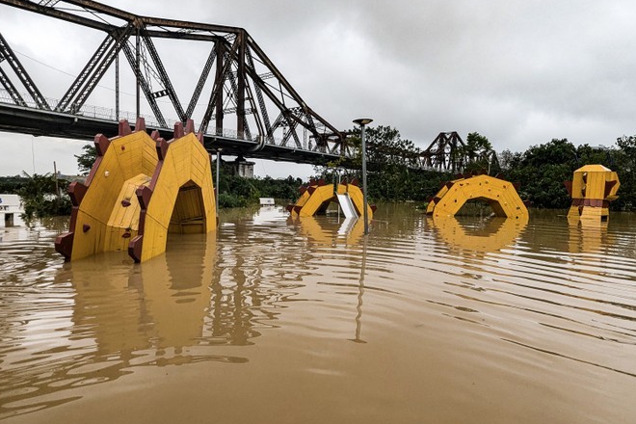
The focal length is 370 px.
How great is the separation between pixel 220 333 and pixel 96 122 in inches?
1286

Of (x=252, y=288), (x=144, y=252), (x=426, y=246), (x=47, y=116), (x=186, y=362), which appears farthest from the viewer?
(x=47, y=116)

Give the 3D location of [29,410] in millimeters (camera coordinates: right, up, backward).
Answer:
(-1410, -962, -1787)

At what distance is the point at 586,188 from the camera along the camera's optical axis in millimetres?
17255

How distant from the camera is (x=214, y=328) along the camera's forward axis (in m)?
2.95

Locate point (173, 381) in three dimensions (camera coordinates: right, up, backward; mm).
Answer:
(-820, -952, -2105)

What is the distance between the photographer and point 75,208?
587 cm

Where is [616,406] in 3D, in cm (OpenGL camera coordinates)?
(154, -100, -203)

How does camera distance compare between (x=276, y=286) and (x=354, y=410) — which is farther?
(x=276, y=286)

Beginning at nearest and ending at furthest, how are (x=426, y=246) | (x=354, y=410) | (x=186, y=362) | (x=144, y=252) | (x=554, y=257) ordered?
(x=354, y=410)
(x=186, y=362)
(x=144, y=252)
(x=554, y=257)
(x=426, y=246)

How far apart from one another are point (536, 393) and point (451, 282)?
2558 mm

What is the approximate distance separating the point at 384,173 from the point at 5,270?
3765 centimetres

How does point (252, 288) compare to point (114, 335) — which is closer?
point (114, 335)

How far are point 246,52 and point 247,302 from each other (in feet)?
169

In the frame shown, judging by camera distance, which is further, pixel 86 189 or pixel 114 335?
pixel 86 189

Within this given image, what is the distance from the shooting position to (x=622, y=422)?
189cm

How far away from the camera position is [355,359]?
245 centimetres

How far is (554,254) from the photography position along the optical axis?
23.1 feet

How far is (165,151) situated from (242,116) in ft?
142

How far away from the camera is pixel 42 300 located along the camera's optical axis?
11.9 feet

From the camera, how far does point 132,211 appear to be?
6.77 m

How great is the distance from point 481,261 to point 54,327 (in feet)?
18.9

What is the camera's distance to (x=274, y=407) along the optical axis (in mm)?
1892
